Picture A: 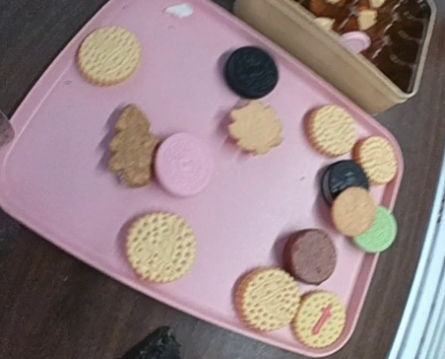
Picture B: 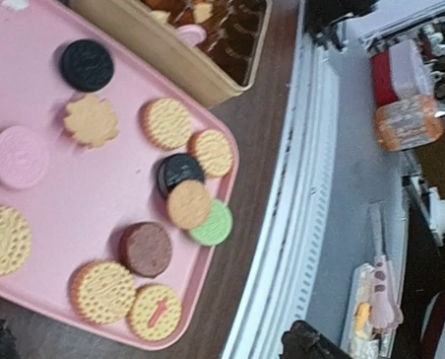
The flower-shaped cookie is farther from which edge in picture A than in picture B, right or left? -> Left.
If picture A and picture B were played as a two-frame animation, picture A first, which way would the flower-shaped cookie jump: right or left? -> Left.
